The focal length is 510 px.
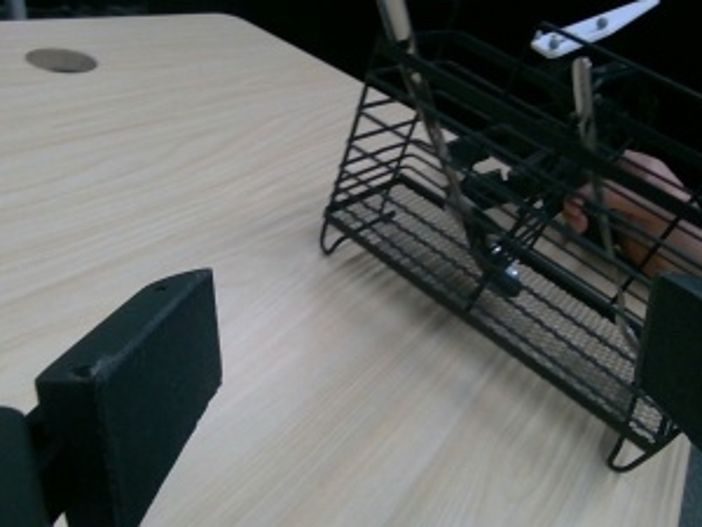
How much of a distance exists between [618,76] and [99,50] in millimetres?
417

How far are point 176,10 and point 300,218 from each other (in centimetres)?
139.6

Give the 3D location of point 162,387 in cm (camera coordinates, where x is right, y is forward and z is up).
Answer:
(-2.8, 7.7, -1.8)

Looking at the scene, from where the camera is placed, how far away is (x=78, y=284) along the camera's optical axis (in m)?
0.247

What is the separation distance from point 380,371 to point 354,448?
45 mm

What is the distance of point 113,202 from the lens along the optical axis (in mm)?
298

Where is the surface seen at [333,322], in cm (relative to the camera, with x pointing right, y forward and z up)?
(-0.9, 26.7, -3.1)

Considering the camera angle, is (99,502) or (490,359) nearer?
(99,502)

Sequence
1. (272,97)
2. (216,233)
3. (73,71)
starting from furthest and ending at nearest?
(272,97) → (73,71) → (216,233)

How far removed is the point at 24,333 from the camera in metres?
0.220

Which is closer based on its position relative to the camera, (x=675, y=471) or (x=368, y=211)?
(x=675, y=471)

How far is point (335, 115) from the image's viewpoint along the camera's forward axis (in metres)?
0.464

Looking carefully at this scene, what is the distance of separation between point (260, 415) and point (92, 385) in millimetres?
162

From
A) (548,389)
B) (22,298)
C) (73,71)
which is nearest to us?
(22,298)

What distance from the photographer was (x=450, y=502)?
0.671 ft

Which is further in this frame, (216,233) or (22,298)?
(216,233)

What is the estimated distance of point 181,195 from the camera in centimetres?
31.9

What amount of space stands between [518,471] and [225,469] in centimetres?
12.6

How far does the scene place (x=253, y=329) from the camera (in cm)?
25.1

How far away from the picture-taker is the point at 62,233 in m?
0.271

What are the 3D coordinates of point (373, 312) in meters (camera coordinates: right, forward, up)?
(0.013, 0.280, -0.027)

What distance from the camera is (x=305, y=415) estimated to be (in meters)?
0.221

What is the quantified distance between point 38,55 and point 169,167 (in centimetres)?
18.4
